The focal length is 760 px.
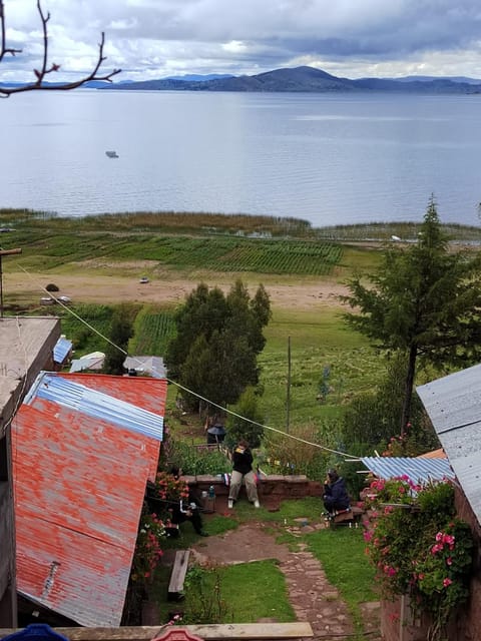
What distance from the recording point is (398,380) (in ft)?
66.2

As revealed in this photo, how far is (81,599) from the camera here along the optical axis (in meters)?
8.02

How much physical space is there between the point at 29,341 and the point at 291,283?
164ft

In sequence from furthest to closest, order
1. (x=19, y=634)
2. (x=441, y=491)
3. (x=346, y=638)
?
(x=346, y=638), (x=441, y=491), (x=19, y=634)

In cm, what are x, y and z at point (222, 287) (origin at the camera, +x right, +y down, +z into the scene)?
(-124, -230, 5338)

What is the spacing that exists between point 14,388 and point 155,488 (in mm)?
6945

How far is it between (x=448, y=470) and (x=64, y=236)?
67.4m

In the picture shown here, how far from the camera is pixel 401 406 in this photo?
19.2 metres

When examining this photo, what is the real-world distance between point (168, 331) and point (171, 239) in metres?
32.7

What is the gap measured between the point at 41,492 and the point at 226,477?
15.2ft

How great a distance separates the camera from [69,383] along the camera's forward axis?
13055mm

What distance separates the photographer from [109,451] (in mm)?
11227

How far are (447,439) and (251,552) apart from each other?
612 centimetres

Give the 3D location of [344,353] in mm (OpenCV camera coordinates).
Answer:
(5204, 1634, 37938)

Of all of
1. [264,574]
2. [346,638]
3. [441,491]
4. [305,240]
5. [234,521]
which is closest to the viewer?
[441,491]

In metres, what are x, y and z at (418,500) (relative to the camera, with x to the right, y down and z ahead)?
(1.69, 1.71, 7.18)

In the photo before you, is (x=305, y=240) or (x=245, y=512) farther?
(x=305, y=240)

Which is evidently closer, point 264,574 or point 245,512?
point 264,574

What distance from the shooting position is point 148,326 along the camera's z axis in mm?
42938

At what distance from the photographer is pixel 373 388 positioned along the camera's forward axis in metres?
30.3

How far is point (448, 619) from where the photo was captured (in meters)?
6.89

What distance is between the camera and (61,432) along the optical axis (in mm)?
11062
